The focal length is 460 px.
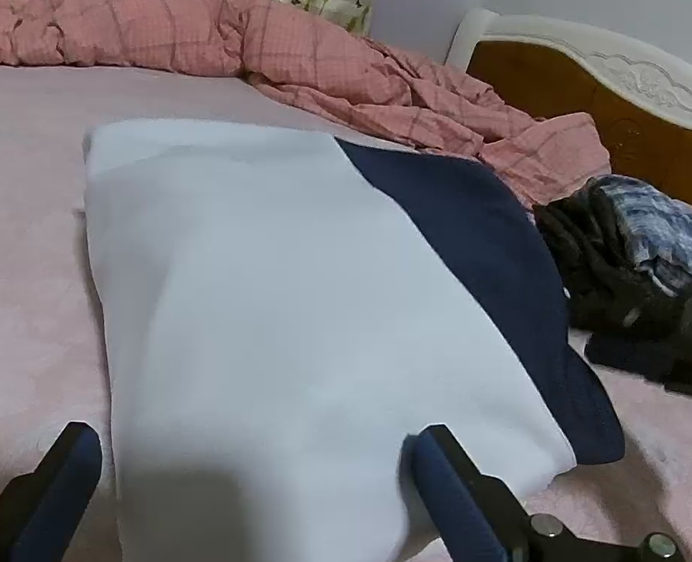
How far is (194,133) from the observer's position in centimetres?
20.7

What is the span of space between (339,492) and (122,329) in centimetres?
8.9

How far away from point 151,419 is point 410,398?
7.2cm

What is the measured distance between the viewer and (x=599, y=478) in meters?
0.226

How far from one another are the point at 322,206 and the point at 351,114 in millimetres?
696

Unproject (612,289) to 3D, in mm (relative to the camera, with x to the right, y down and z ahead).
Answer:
(290, 5, 434)

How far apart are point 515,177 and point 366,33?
2.615 feet

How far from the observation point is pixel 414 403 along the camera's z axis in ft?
0.406

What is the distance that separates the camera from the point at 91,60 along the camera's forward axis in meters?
0.661

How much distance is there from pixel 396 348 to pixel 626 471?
0.753 ft

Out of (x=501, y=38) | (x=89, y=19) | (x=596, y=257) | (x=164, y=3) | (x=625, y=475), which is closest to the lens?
(x=625, y=475)

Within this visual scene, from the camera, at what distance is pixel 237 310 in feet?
0.419

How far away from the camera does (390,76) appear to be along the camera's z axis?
847 mm

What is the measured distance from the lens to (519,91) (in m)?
1.315

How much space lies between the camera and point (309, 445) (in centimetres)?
10.8

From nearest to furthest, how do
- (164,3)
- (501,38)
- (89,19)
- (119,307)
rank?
(119,307) → (89,19) → (164,3) → (501,38)

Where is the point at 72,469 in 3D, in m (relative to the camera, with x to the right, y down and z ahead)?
(-0.056, 0.040, 0.078)

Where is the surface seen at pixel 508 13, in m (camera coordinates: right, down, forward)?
(0.622, -0.933, 1.359)

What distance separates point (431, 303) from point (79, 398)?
13.5 cm

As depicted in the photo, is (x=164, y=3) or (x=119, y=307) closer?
(x=119, y=307)

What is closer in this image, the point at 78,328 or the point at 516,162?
the point at 78,328

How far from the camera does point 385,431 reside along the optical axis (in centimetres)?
11.7
